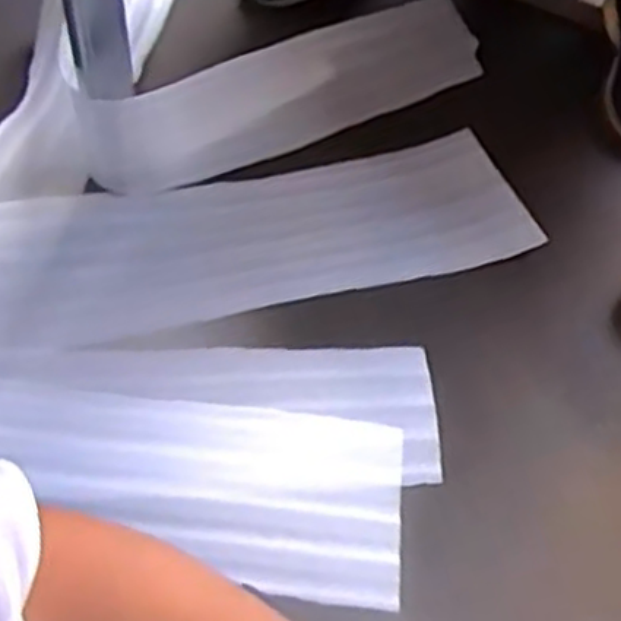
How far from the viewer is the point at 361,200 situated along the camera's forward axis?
3.434 ft

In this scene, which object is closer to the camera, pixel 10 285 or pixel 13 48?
pixel 10 285

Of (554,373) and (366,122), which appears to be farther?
(366,122)

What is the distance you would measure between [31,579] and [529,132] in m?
0.915

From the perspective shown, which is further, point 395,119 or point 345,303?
point 395,119

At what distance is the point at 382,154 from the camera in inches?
42.94

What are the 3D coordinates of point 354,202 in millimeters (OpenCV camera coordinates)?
(48, -118, 1046)

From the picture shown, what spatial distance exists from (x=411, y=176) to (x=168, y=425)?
15.76 inches

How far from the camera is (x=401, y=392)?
0.922m

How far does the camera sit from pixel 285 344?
950mm

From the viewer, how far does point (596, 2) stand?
1.218 meters

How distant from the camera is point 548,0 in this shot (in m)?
1.224

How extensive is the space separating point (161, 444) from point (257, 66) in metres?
0.460

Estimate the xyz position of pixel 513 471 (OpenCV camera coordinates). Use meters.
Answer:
(0.189, 0.150, 0.904)

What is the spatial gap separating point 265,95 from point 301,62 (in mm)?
60

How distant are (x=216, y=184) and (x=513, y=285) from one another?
33.5 centimetres

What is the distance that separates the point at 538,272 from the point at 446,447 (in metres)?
0.229

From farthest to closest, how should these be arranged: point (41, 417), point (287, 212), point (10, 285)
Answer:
point (287, 212)
point (10, 285)
point (41, 417)

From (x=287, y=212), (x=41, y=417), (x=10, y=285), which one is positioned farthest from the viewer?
(x=287, y=212)

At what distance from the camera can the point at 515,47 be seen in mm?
1191

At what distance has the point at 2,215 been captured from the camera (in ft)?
3.160

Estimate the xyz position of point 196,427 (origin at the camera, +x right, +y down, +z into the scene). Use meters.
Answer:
(-0.104, 0.106, 0.876)

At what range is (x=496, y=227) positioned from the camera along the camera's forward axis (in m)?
1.024
